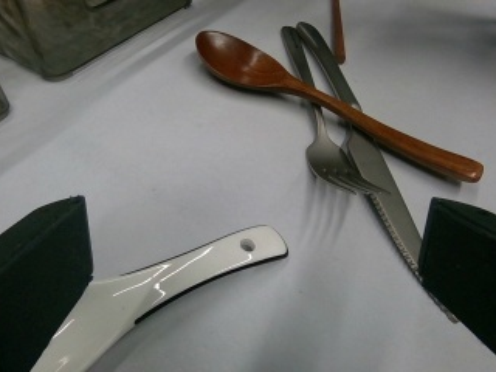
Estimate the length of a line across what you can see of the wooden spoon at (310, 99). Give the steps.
Real size ~ 17.9 cm
Endpoints: (195, 42), (475, 182)
Size in the image = sqrt((475 - 195)**2 + (182 - 42)**2) = 313 px
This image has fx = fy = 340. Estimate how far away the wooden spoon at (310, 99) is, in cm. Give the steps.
Distance = focal length * real size / size in the image = 340 * 17.9 / 313 = 19.4 cm
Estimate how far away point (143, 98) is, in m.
0.204
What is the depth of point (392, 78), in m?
0.244
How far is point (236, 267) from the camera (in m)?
0.136
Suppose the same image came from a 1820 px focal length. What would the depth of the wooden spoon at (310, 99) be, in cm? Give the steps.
Distance = focal length * real size / size in the image = 1820 * 17.9 / 313 = 104.1 cm
